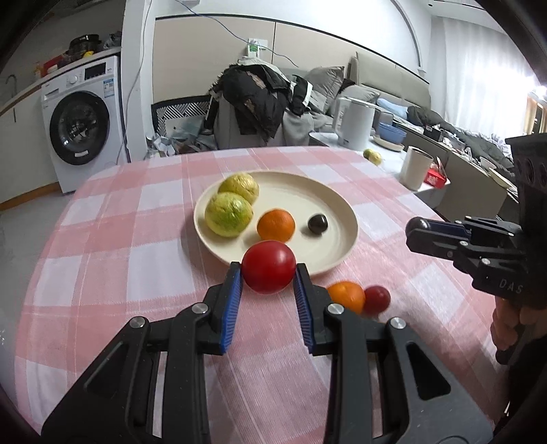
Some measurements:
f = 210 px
**Question:** Which border of the frame, left or right, lies nearest the white kettle?
[A] right [B] left
**Answer:** A

**Question:** Is it untrue that the white kettle is not left of the red tomato at 268,264?
[A] yes [B] no
**Answer:** B

**Question:** When painting this scene from back to front, would the white kettle be painted after the orange at 276,224?
[A] yes [B] no
**Answer:** B

